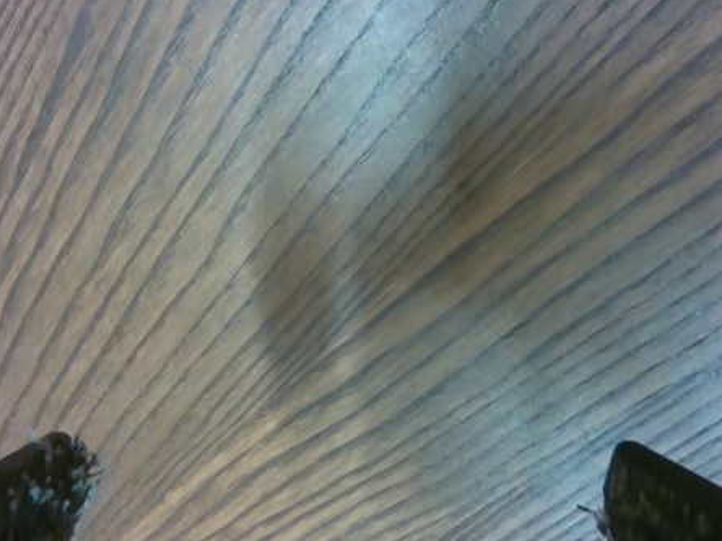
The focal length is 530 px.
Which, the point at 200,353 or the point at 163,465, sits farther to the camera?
the point at 163,465

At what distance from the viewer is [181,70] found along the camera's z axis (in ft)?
0.486

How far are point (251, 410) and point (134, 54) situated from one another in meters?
0.117

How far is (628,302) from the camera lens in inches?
5.56

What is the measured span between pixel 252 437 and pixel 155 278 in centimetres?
6.4

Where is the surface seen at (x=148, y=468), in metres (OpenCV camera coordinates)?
(-0.081, 0.076, 0.200)

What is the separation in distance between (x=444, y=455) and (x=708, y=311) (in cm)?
8.6

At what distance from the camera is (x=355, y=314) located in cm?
16.0

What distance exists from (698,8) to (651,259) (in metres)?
0.058

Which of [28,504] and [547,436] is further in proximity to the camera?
[547,436]

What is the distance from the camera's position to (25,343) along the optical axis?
194 mm

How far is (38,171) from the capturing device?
0.556ft

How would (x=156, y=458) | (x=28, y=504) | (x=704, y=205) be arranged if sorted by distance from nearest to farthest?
(x=28, y=504) < (x=704, y=205) < (x=156, y=458)

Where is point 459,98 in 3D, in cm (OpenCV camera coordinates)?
(2.5, -4.4, 13.4)

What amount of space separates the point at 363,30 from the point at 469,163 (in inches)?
1.71

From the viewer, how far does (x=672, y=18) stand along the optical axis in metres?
0.119

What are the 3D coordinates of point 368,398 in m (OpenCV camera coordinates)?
(0.002, 0.041, 0.168)

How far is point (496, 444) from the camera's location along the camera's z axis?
0.163m

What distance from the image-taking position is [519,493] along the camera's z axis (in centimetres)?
16.7

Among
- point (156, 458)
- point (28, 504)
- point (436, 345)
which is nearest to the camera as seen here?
point (28, 504)

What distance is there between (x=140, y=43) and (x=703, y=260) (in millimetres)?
162

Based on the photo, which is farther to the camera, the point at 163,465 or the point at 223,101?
the point at 163,465

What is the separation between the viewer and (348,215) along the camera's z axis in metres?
0.151
